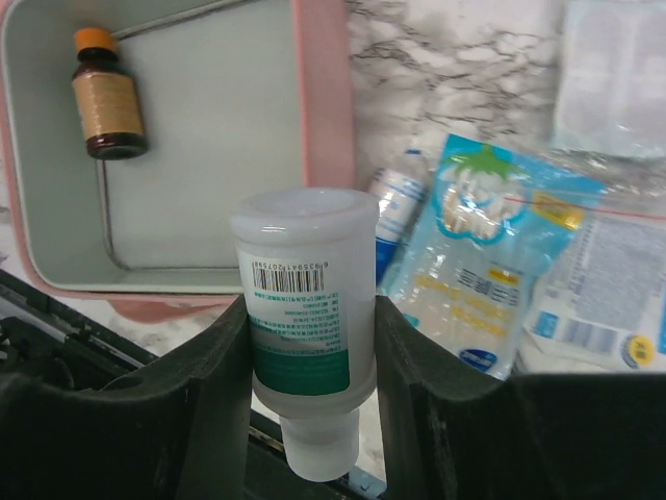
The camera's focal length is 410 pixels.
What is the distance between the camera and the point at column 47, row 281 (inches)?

Around 12.3 in

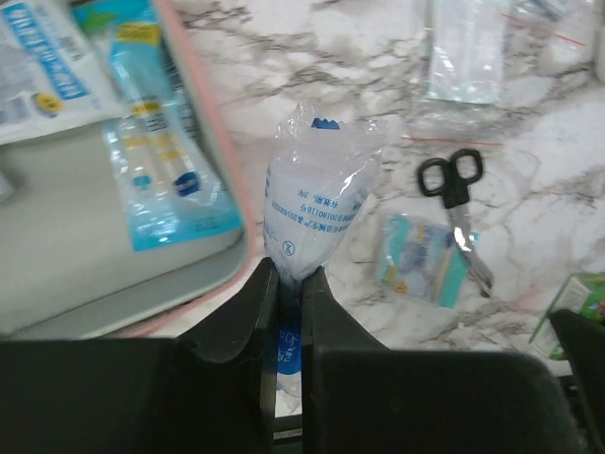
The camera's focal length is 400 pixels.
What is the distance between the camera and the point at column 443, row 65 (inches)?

Around 12.7 in

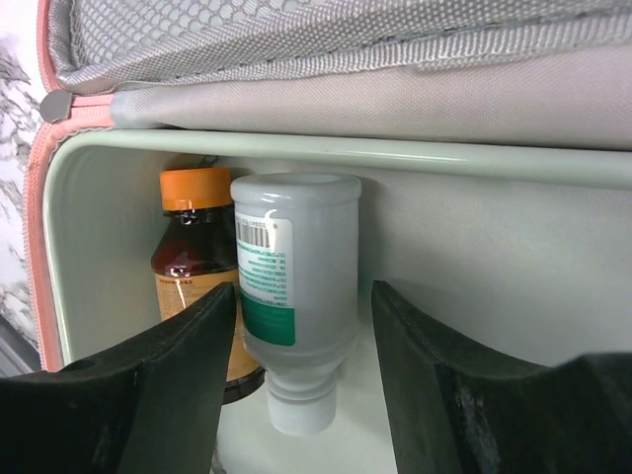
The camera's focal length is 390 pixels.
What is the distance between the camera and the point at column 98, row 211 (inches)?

Around 5.7 in

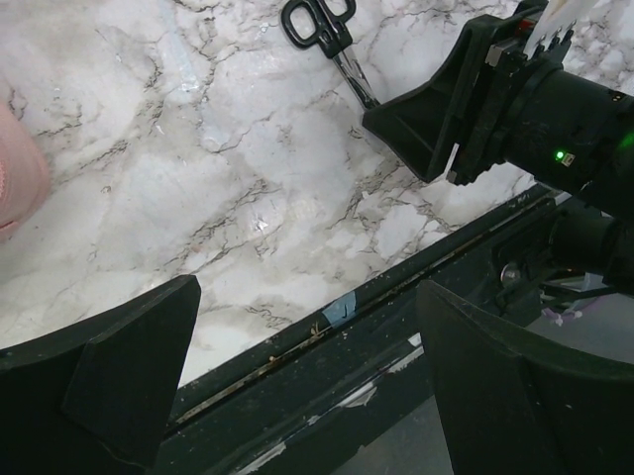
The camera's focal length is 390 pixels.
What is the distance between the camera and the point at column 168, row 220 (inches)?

Around 10.4 in

